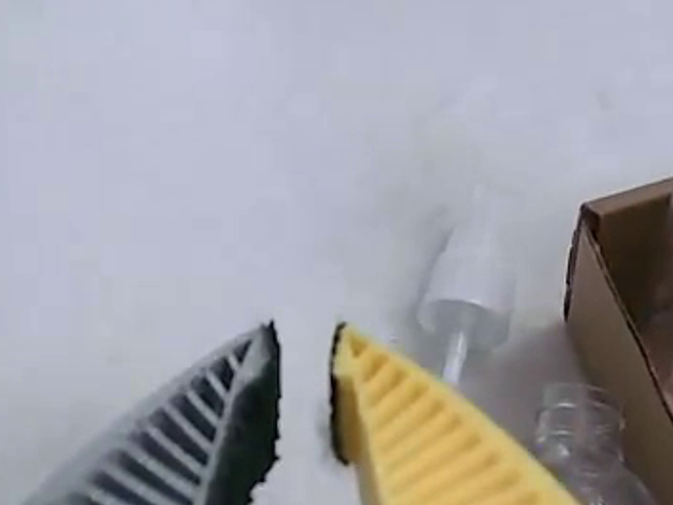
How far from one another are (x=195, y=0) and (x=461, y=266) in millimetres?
164

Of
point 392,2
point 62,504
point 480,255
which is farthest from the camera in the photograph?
point 392,2

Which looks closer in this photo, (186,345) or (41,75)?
(186,345)

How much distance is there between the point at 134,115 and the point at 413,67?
9.7 cm

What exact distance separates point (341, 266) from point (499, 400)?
0.195 ft

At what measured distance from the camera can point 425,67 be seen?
286 millimetres

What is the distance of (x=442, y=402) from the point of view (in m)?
0.118

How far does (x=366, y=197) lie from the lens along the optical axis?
0.853ft

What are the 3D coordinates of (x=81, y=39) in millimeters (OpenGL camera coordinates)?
(-96, 80, -323)

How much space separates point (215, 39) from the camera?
1.021 ft

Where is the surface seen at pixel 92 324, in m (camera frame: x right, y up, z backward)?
(-0.071, -0.021, -0.252)

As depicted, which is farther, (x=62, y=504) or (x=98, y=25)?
(x=98, y=25)

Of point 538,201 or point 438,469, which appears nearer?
point 438,469

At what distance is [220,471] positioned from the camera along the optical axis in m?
0.103

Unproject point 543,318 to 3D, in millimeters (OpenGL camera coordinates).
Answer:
(55, -17, -228)

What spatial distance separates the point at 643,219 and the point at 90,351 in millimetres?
153

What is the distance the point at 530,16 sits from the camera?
29.1cm

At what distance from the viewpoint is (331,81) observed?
0.949 feet

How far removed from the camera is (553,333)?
225 millimetres

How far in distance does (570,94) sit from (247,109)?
0.346 ft

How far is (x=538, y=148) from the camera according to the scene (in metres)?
0.259

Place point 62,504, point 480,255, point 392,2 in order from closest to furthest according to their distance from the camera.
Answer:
point 62,504
point 480,255
point 392,2

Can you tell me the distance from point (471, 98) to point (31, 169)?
5.83 inches
